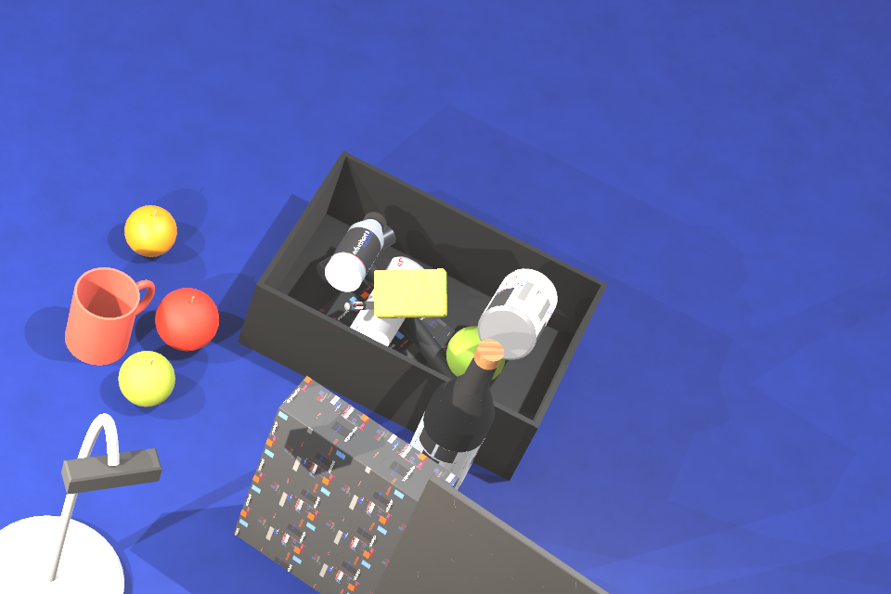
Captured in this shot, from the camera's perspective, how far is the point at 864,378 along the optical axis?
2.80m

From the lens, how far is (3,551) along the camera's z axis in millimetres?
2274

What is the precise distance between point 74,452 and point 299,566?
298 mm

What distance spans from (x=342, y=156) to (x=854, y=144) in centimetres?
87.5

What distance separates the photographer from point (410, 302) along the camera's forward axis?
250.1 cm

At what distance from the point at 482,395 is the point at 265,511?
279mm

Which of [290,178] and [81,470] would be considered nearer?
[81,470]

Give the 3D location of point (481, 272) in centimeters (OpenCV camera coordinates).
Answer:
(4.7, -3.2, 267.8)

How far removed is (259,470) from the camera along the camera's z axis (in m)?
2.28

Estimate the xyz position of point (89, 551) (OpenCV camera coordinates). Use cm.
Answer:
(-40.0, 28.7, 230.3)

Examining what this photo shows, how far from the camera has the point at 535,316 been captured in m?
2.48

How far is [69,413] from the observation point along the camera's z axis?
242.6 centimetres

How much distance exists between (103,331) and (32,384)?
0.11 m

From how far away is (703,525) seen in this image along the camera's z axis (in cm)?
257.4

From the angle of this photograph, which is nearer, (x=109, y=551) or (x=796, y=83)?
(x=109, y=551)

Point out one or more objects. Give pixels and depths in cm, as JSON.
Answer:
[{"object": "battery", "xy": [359, 305], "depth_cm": 251.5}, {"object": "bottle", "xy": [356, 253], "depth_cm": 252.6}]

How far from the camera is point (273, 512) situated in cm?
231.5

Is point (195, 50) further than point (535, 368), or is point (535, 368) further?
point (195, 50)
